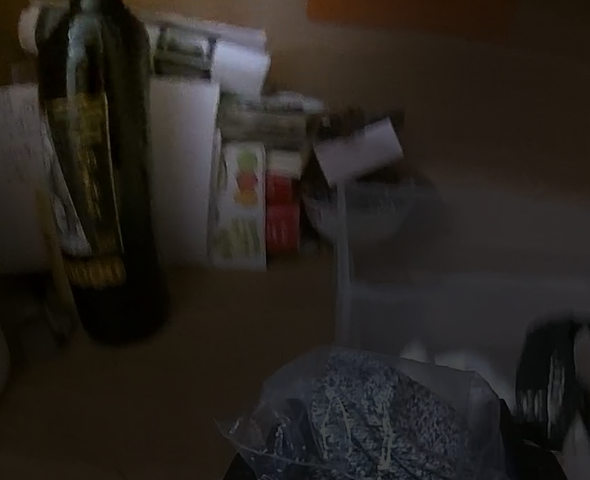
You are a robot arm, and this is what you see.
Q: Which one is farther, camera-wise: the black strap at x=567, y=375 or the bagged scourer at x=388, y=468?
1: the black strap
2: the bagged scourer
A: 1
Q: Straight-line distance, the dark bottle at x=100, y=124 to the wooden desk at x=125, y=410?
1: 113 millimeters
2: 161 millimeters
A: 2
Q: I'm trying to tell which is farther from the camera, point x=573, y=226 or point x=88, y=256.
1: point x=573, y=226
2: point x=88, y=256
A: 1
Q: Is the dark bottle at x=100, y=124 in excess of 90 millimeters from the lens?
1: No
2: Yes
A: 2
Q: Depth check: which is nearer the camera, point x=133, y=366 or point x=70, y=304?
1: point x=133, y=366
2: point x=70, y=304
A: 1
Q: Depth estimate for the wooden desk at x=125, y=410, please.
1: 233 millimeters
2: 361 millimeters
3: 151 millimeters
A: 1
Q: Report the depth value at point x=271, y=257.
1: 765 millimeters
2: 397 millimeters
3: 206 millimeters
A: 2
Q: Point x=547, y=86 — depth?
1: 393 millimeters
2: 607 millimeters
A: 1
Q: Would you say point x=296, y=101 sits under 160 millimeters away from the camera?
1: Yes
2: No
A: 2
